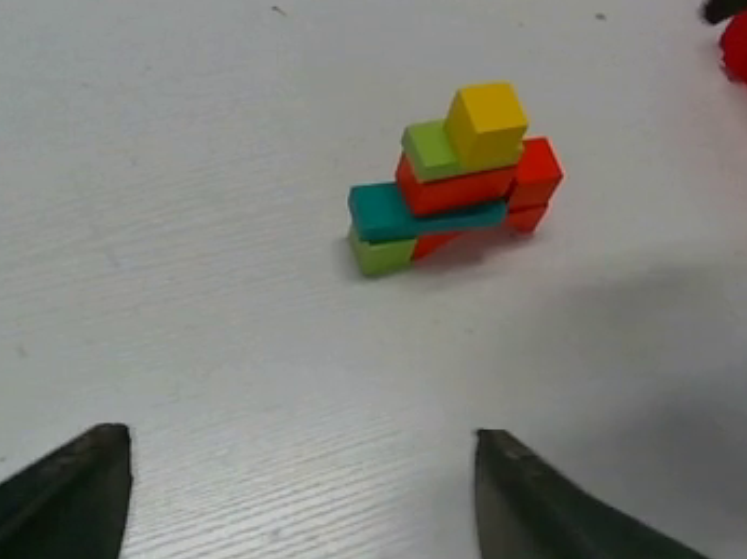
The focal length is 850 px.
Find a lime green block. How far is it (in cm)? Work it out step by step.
Pixel: (428, 150)
Edge pixels: (419, 124), (440, 178)
Size in the image = sqrt((440 - 419)^2 + (178 - 124)^2) = 58 px
Physical size: about 2.7 cm
Distance from the camera = focal length * physical size / size in the image = 850 * 2.7 / 58 = 39.6 cm
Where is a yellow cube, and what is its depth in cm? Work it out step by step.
Pixel: (486, 121)
Edge pixels: (478, 84), (495, 167)
Size in the image = sqrt((495 - 478)^2 + (167 - 84)^2) = 85 px
Physical size: about 3.7 cm
Distance from the camera = focal length * physical size / size in the image = 850 * 3.7 / 85 = 37.0 cm
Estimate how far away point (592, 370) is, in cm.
42.3
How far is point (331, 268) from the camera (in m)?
0.433
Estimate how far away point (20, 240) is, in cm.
42.0
